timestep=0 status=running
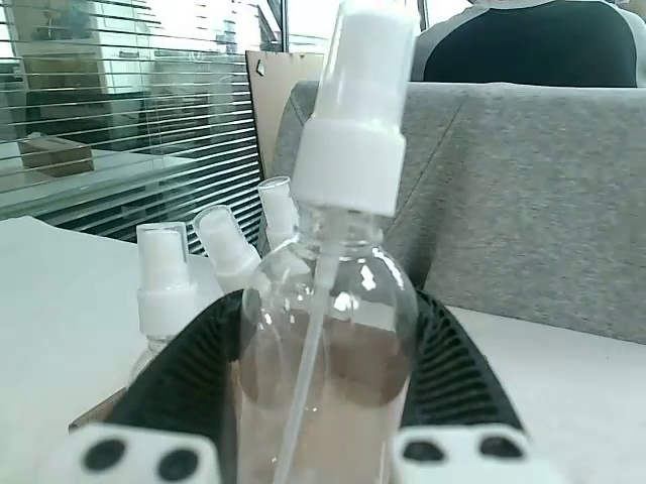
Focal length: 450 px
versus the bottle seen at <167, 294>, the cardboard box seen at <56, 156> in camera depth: farther
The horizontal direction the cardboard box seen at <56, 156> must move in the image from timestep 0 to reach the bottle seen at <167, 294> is right.
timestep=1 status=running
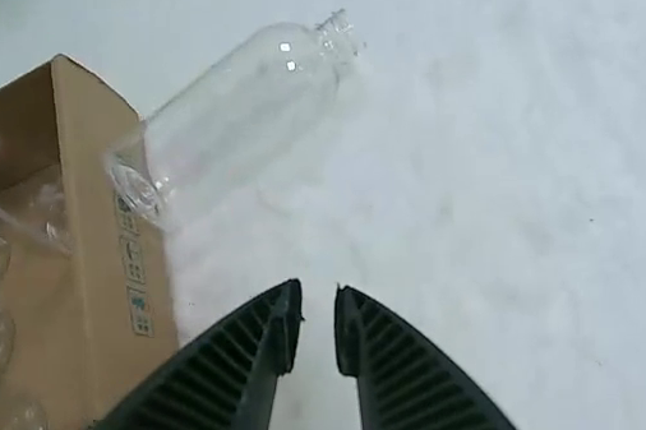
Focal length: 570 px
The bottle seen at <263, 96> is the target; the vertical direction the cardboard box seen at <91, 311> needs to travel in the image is up.
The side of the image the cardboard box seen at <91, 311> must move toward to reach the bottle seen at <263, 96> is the right.
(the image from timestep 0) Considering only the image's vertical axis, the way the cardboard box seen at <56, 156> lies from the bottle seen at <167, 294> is up.
